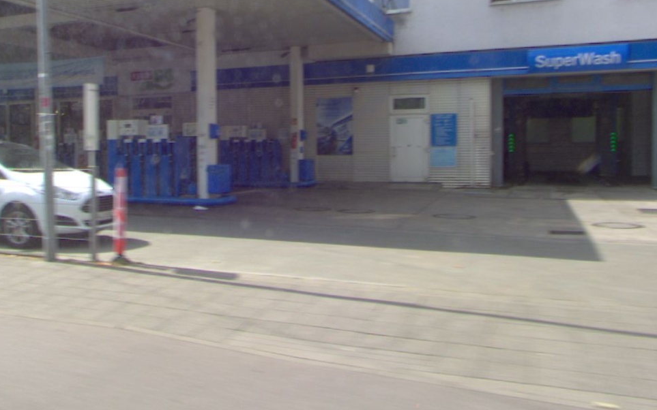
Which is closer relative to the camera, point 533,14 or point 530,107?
point 533,14

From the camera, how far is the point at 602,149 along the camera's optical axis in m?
26.5

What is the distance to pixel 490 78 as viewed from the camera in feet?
66.1

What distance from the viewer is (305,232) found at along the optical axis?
11.2 m

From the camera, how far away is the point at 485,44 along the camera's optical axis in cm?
1997

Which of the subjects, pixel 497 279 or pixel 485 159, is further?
pixel 485 159

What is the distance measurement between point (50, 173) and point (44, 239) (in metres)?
2.22

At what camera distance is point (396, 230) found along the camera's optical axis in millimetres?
11938

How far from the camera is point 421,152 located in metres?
20.9

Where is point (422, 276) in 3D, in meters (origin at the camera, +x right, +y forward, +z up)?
(0.96, 7.35, -0.72)

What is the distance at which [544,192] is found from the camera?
1962 cm

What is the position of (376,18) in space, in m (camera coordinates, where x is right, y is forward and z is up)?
(1.26, 18.22, 4.87)

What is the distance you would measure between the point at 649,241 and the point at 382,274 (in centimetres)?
573

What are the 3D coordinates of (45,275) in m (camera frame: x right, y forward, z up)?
(-3.02, 6.86, -0.74)

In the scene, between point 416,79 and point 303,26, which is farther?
point 416,79

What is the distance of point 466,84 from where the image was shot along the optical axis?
20.4 meters

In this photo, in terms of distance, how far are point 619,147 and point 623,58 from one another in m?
10.4

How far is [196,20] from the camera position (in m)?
15.9

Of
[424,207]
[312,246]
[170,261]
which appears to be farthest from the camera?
[424,207]

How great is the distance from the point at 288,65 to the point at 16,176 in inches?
551

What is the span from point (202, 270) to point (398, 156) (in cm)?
1435

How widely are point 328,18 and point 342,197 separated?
447 cm

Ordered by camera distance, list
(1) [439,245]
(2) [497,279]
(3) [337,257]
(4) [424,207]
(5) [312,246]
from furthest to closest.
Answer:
(4) [424,207], (1) [439,245], (5) [312,246], (3) [337,257], (2) [497,279]
